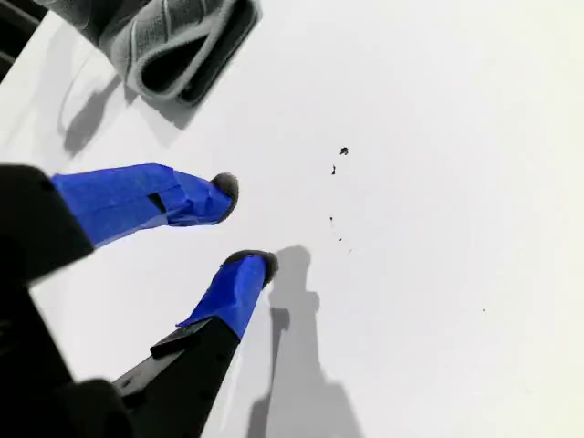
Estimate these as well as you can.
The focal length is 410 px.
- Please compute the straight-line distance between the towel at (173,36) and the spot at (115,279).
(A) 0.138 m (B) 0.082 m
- A
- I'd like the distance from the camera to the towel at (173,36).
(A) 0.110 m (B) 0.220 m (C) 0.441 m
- B
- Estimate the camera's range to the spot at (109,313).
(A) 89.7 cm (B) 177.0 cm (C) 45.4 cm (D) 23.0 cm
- D
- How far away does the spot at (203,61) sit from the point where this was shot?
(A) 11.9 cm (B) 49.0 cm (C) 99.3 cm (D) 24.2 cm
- D
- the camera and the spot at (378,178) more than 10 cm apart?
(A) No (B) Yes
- B
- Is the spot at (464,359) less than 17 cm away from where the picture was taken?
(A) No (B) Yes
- B
